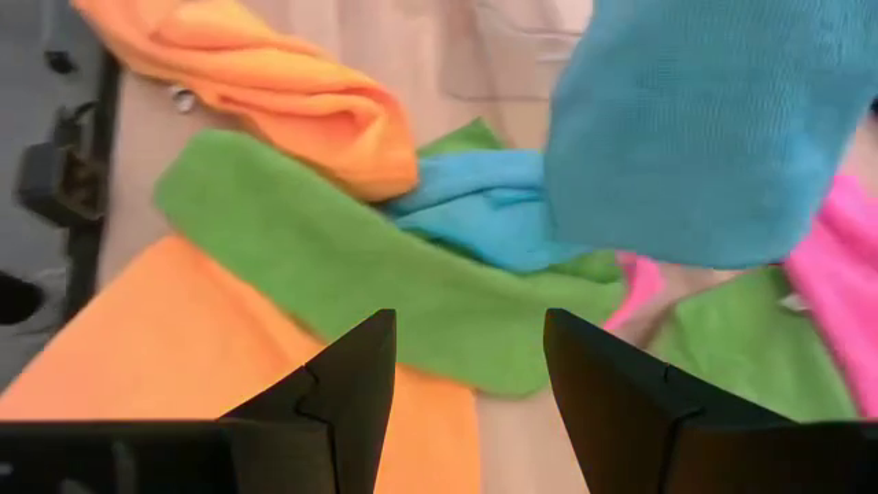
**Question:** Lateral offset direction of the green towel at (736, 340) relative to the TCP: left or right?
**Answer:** right

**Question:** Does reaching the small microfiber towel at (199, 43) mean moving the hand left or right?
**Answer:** left

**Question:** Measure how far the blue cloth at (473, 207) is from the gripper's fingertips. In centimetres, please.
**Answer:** 20.9 cm

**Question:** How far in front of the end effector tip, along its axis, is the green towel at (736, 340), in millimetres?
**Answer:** 195 mm

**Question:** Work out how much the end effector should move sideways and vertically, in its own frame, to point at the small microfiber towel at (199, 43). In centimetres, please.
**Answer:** 20.3 cm left / 8.7 cm up

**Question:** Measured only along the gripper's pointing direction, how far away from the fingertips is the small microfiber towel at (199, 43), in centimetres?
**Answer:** 30.3 cm

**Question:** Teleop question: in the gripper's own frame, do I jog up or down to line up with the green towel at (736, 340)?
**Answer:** down

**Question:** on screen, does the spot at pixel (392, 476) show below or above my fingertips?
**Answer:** below

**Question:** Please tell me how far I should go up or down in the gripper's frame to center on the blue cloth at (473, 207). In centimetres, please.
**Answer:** 2.7 cm down

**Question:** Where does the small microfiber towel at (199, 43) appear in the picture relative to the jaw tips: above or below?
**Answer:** above

